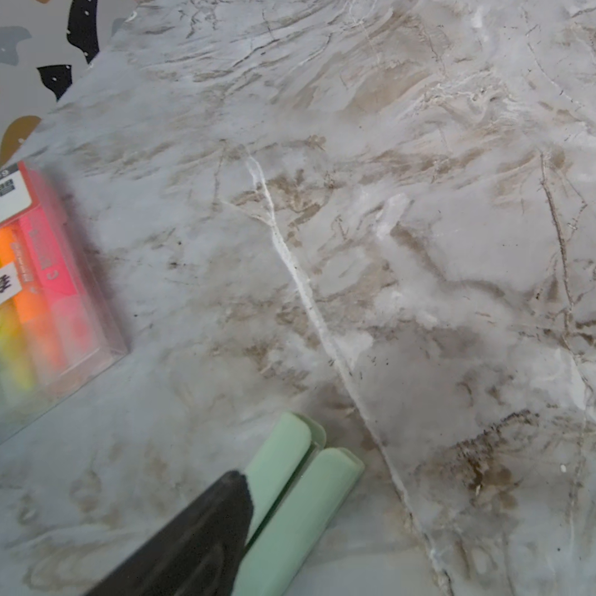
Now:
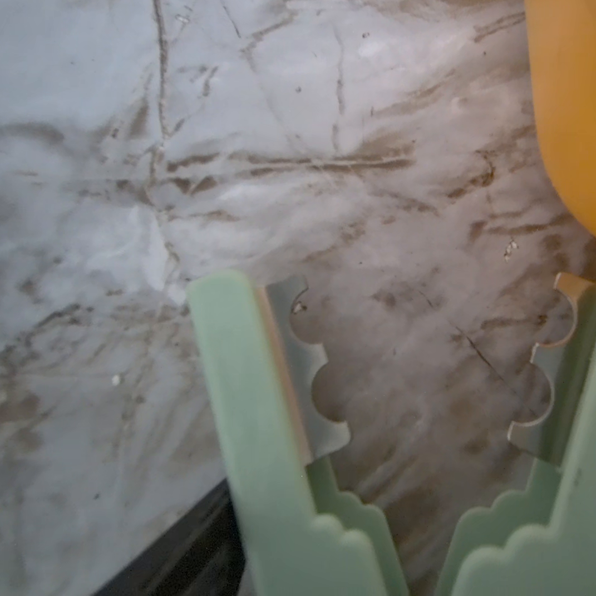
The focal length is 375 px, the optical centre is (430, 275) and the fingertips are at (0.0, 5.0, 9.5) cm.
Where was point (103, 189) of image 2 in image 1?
[535, 333]
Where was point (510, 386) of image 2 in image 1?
out of view
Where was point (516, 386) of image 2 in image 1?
out of view
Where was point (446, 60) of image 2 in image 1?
out of view
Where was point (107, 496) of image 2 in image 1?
[565, 550]
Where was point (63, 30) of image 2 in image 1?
[494, 222]
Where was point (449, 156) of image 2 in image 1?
out of view
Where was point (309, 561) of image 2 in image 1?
out of view
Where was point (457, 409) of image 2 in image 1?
out of view
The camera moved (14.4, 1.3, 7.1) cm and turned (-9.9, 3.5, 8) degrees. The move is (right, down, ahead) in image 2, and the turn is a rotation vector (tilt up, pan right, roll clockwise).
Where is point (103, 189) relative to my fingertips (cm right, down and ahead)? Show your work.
Match in image 1: (535, 333)
Lens distortion: small
Corrected for the turn = (535, 333) rotated by (9.9, -3.5, -8) degrees = (512, 254)
Disparity in x = 512 - 103 = 409 px
Pixels from centre = 512 - 430 = 82 px
Depth = (focal length * move right - pixels from centre * move ahead) / disparity = (375 * 14.4 - 82 * 7.1) / 409 = (5400 - 582.2) / 409 = 4817.8 / 409 = 11.8 cm
Right of the camera = (x - centre x) * depth / focal length = (103 - 430) * 11.8 / 375 = -10.3 cm
Down from the camera = (y - centre y) * depth / focal length = (189 - 275) * 11.8 / 375 = -2.7 cm
From the fingertips = (right, down, depth) - fingertips = (-10.3, -2.7, 11.8) - (0.0, 5.0, 9.5) = (-10.3, -7.7, 2.3) cm
Between the fingers? no
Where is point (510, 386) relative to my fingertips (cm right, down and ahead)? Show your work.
Match in image 1: out of view, so can't triangulate
Depth by eye ~ 10.2 cm
Right of the camera ~ 2.2 cm
Down from the camera ~ 2.8 cm
From the fingertips = (right, down, depth) - fingertips = (2.2, 2.8, 10.2) - (0.0, 5.0, 9.5) = (2.2, -2.2, 0.7) cm
Between the fingers? no
